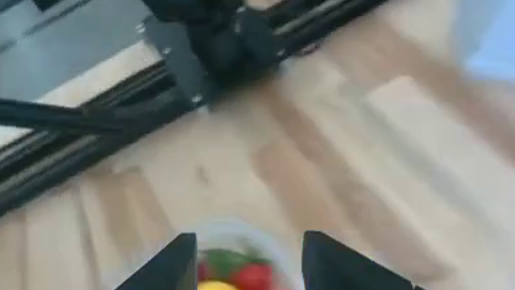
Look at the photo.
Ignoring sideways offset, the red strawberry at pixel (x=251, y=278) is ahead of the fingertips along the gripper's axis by 172 mm.
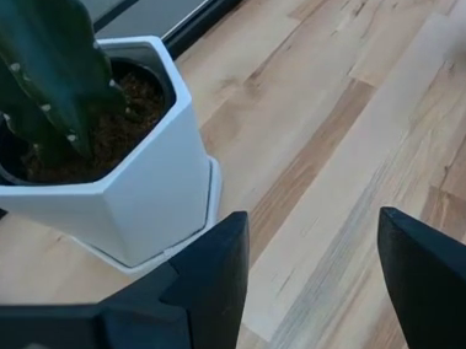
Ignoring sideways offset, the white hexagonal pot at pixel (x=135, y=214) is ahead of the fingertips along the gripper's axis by 122 mm.
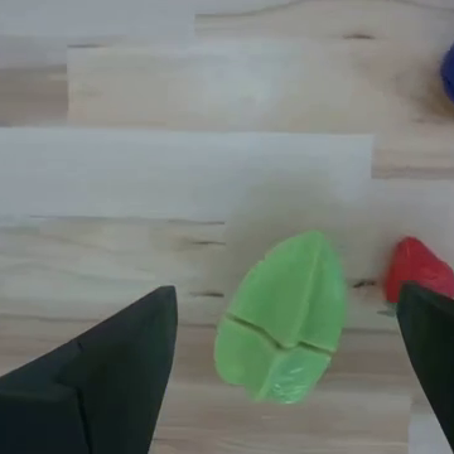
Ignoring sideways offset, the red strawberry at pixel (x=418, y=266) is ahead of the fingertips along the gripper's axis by 66 mm.
